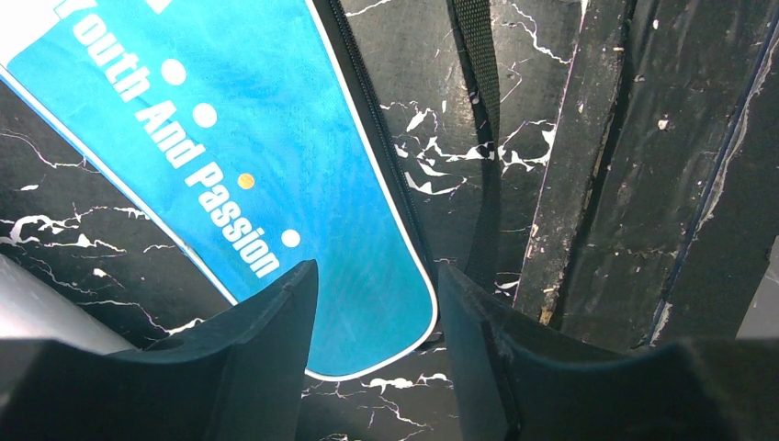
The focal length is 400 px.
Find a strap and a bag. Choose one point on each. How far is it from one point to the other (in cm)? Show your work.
Strap: at (466, 25), depth ≈ 20.1 cm
Bag: at (207, 96), depth ≈ 19.7 cm
Offset in the image plane ≈ 13.5 cm
Depth offset = 20.1 − 19.7 = 0.4 cm
Total distance = √(offset in the image plane² + depth offset²) = √(13.5² + 0.4²) = 13.5 cm
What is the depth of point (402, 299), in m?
0.230
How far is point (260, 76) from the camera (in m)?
0.194
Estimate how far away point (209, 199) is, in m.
0.212
